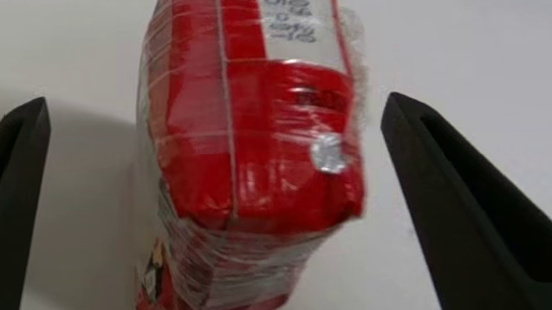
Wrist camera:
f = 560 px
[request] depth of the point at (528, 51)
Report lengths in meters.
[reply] approx. 0.215 m
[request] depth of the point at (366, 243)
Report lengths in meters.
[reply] approx. 0.169 m
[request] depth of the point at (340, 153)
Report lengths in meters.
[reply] approx. 0.082 m
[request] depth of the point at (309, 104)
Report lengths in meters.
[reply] approx. 0.083 m
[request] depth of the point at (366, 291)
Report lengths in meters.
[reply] approx. 0.162 m
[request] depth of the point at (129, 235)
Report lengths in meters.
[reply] approx. 0.155 m
